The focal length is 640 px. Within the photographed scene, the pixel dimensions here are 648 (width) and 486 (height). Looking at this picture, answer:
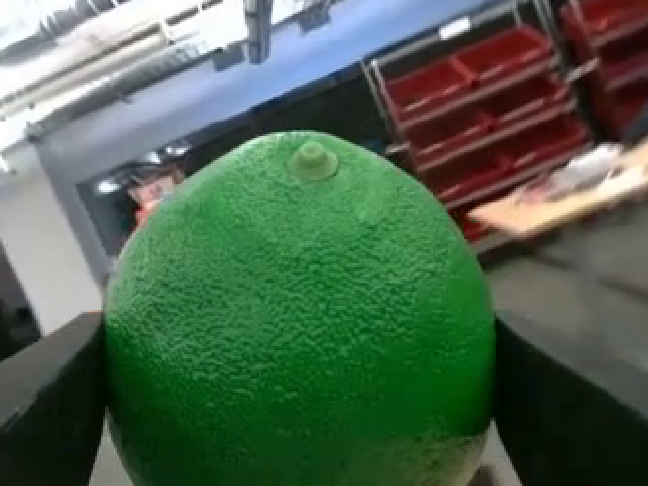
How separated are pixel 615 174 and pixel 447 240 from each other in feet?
9.623

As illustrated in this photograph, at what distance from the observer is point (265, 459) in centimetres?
8.5

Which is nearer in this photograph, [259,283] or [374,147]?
[259,283]

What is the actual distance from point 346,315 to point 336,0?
5.171 meters

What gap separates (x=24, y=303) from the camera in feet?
15.897

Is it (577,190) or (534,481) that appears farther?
(577,190)

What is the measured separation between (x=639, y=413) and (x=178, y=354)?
55 millimetres

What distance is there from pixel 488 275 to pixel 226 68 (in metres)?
2.471

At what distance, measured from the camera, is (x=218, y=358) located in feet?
0.279

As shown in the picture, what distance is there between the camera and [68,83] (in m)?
4.504

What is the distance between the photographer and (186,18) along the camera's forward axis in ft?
14.853

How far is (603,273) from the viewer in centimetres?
389.3

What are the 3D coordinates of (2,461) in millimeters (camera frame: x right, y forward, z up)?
(-34, 64, -23)

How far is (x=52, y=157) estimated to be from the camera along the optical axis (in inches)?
192.32

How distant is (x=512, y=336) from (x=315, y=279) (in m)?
0.033

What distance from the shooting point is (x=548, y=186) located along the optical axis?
288.5 cm

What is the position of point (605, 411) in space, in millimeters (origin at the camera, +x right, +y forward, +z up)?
(32, 81, -20)

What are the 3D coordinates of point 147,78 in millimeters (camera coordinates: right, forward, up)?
(-1401, 4879, 1304)

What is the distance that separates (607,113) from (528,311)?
161.8 centimetres

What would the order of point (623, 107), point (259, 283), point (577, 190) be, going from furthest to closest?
point (623, 107), point (577, 190), point (259, 283)

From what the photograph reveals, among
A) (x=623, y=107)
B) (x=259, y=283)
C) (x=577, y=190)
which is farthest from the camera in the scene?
(x=623, y=107)

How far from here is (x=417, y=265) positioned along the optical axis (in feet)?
0.304

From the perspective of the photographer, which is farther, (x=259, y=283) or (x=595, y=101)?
(x=595, y=101)
